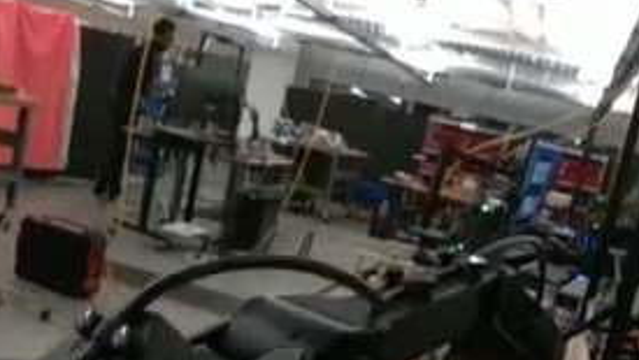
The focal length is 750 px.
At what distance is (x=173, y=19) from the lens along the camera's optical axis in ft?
18.842

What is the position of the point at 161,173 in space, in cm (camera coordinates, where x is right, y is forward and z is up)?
(-113.6, 579.6, 3.7)

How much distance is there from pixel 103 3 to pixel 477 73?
2828 millimetres

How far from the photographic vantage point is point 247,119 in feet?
19.185

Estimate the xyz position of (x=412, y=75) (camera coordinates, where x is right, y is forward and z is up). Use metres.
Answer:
(0.693, 5.551, 0.756)

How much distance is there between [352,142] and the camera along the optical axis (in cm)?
564.6

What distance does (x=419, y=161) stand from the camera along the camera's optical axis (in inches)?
215.75

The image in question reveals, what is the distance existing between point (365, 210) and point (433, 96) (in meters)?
0.967

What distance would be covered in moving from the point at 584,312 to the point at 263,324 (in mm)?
1870

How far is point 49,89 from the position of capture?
597.8 centimetres

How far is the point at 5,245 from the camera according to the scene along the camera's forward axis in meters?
4.978

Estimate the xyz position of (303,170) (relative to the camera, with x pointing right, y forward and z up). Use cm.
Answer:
(-10.2, 575.5, 6.0)

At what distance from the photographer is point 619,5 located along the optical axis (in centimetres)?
502.0

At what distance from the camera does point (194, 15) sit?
5.892 meters

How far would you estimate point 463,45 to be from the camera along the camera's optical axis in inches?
212.51

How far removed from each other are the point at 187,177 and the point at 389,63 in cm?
171.3

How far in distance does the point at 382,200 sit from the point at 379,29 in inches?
48.89

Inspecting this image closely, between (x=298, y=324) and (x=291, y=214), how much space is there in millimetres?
5481
